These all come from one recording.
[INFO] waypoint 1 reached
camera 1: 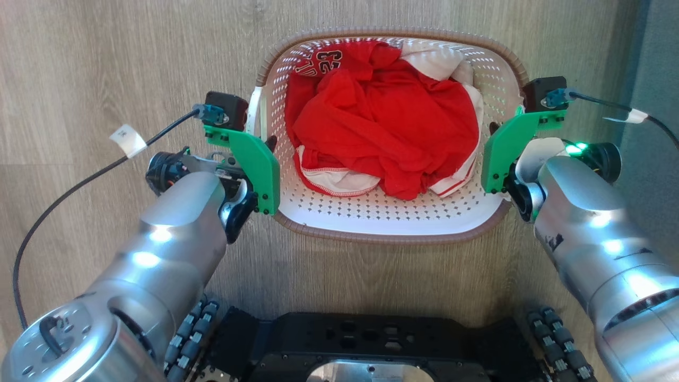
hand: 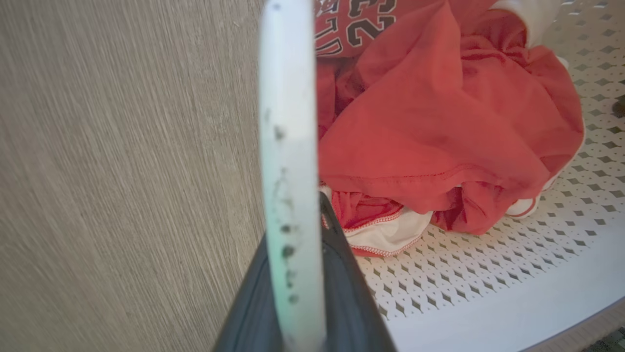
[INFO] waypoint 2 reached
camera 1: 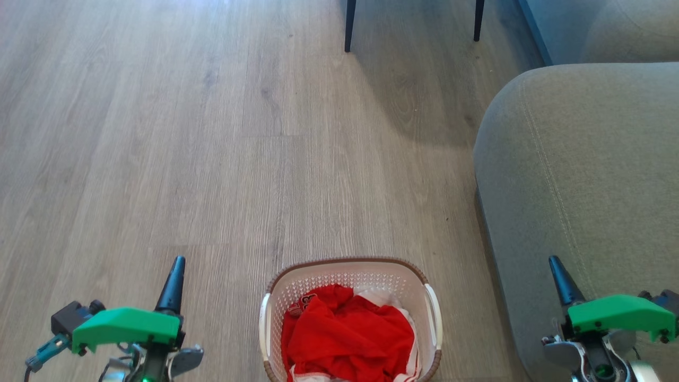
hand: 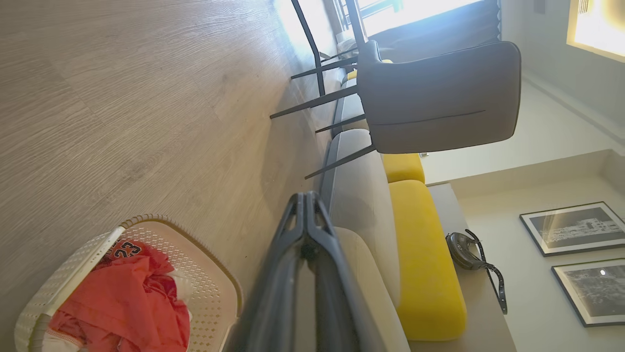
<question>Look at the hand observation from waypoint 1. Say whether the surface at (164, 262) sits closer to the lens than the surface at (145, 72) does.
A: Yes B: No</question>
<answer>B</answer>
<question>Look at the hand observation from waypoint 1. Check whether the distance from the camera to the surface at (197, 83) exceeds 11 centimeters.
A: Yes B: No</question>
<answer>A</answer>
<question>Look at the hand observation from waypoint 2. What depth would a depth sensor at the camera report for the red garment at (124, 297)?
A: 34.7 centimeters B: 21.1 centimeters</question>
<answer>A</answer>
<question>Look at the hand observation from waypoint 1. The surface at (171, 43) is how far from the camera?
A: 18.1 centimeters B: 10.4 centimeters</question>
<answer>A</answer>
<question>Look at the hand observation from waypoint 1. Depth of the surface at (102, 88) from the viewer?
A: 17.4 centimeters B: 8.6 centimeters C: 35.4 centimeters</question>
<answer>A</answer>
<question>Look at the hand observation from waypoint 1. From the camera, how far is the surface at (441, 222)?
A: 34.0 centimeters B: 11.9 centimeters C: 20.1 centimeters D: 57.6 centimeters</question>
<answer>C</answer>
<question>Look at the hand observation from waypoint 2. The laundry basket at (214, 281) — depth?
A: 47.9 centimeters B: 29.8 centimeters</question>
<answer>A</answer>
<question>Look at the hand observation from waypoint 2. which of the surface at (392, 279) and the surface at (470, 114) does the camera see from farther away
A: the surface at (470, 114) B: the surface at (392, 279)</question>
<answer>B</answer>
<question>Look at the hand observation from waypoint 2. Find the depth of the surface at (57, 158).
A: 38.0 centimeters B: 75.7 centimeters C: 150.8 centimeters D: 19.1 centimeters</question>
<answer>A</answer>
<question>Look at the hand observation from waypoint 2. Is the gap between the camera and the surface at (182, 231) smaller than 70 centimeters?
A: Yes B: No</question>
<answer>A</answer>
